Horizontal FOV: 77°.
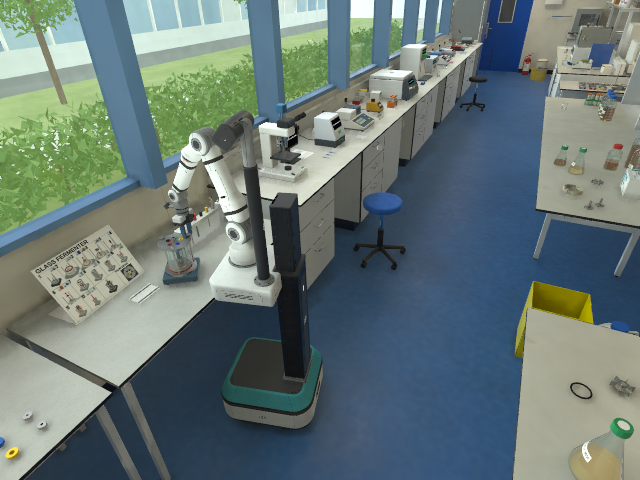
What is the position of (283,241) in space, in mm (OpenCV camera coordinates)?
(-155, 6, 1697)

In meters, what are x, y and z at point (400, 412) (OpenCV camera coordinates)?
(0.458, 0.982, 2.275)

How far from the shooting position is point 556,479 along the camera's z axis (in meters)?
1.10

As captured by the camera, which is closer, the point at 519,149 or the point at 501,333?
the point at 501,333

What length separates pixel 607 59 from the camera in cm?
602.1

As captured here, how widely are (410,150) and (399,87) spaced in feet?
2.81

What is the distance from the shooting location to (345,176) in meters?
3.69

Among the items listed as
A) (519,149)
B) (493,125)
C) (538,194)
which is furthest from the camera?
(493,125)

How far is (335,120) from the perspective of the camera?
3339 mm

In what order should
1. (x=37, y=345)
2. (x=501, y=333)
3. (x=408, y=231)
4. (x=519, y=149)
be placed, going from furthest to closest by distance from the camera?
(x=519, y=149), (x=408, y=231), (x=501, y=333), (x=37, y=345)

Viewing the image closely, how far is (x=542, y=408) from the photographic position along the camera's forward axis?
128.1 centimetres

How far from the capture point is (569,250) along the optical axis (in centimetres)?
358.8

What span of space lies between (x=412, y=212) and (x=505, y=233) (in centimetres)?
92.6

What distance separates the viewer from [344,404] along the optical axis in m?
2.33

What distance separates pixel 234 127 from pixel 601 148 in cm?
320.3

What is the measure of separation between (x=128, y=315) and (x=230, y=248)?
576mm

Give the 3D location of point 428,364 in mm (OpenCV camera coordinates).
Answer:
(694, 796, 2556)

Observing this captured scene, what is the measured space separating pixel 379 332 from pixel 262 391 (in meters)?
1.01

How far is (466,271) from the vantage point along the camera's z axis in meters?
3.37

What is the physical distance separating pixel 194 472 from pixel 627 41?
7.75 meters

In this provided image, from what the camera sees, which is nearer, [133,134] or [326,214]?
[133,134]

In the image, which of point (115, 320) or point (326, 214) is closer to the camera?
point (115, 320)

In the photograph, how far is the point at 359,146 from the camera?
339.2 cm
